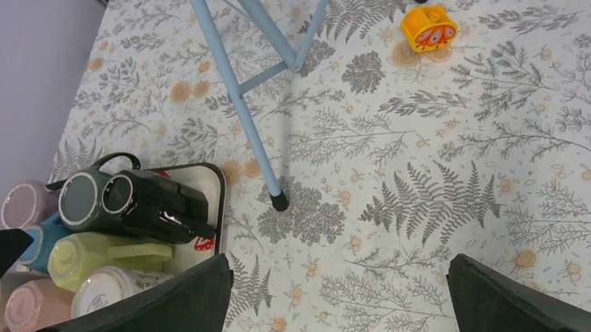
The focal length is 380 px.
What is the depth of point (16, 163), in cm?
66.3
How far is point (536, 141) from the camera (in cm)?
41.3
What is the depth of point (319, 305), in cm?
45.0
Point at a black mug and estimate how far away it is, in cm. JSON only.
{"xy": [158, 207], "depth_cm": 45.1}
